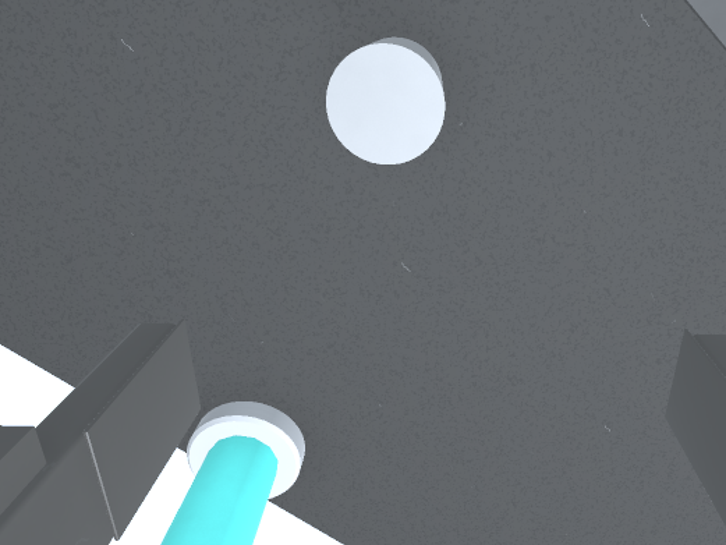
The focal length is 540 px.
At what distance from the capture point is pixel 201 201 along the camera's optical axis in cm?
38.9

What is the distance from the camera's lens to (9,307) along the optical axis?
0.444 meters

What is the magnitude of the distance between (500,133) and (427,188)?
0.062m

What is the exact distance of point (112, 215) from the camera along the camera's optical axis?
40.2cm

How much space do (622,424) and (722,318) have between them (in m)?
0.120

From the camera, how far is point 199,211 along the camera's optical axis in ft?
1.287

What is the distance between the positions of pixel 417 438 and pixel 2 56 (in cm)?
38.9

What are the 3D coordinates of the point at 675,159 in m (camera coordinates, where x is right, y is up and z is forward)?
(0.209, 0.075, 0.333)

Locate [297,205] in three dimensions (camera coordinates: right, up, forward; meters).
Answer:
(-0.042, 0.046, 0.382)

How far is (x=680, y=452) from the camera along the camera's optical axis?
1.432ft

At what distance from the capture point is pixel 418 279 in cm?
39.5

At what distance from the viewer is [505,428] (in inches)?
17.52

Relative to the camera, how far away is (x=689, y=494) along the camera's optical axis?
45.5cm

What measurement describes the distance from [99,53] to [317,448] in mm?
329
